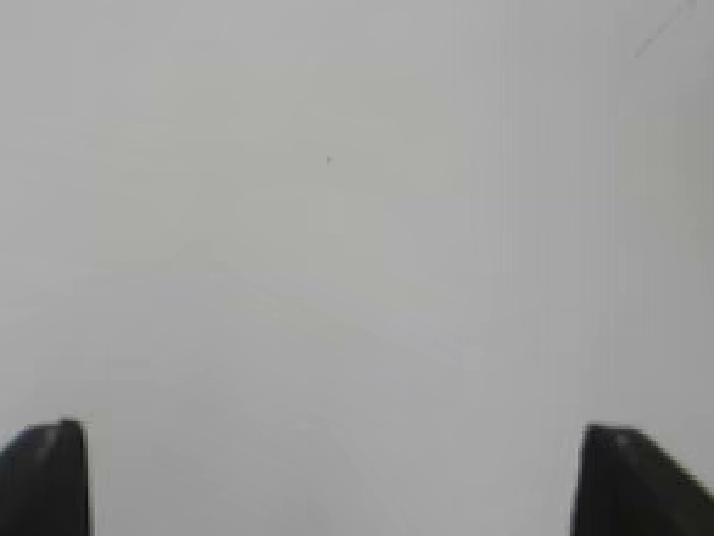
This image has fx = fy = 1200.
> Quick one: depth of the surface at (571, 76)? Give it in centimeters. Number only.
50.9
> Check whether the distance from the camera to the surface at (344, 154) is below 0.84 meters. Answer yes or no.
Yes
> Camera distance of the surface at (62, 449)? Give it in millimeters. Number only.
112
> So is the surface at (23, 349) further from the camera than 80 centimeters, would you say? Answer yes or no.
No
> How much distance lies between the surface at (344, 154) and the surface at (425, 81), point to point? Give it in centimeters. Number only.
5.5
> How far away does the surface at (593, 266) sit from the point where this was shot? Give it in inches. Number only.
17.6
